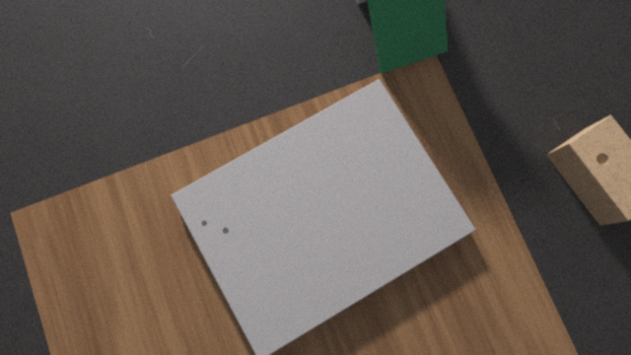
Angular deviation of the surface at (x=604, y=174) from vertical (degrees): 90
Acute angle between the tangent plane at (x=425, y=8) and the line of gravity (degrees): 43
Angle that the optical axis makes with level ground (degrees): 79
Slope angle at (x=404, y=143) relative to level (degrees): 0
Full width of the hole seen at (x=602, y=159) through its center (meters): 0.01
